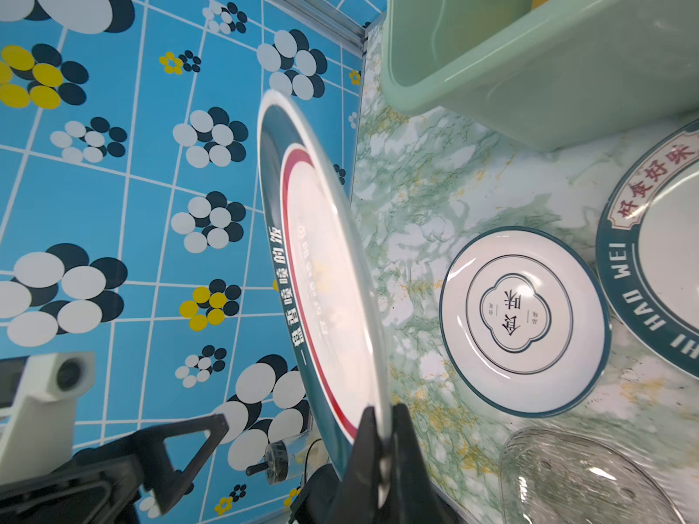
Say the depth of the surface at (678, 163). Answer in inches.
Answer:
approximately 7.6 in
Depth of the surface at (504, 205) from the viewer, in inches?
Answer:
approximately 12.7 in
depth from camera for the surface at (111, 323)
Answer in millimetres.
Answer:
approximately 509 mm
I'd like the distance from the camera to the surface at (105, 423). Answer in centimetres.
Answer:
approximately 51.9 cm
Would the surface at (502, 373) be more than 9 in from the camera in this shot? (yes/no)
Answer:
yes
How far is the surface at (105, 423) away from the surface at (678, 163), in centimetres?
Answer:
approximately 77.7 cm
